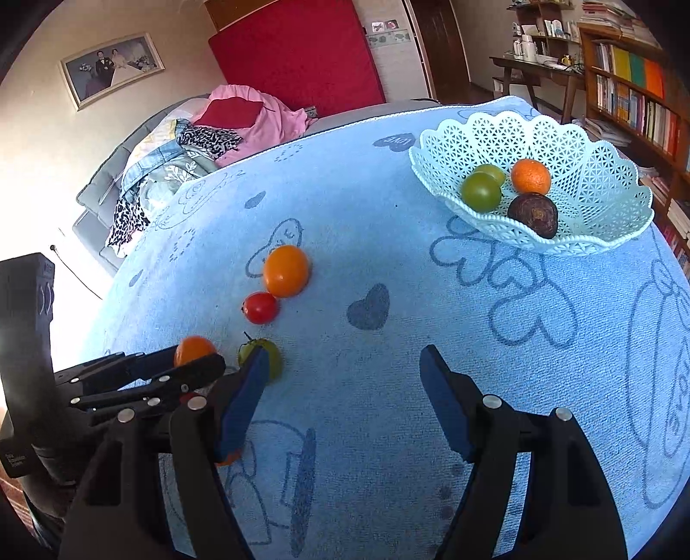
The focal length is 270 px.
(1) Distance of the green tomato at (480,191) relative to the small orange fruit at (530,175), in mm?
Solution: It's about 55 mm.
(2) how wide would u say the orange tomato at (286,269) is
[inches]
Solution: 1.4 in, roughly.
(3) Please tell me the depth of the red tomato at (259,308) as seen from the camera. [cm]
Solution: Looks like 19.5 cm.
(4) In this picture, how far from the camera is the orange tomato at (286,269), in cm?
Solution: Depth: 19.9 cm.
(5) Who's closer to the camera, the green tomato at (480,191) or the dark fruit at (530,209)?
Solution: The dark fruit, I think.
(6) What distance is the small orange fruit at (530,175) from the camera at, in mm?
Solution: About 169 mm from the camera.
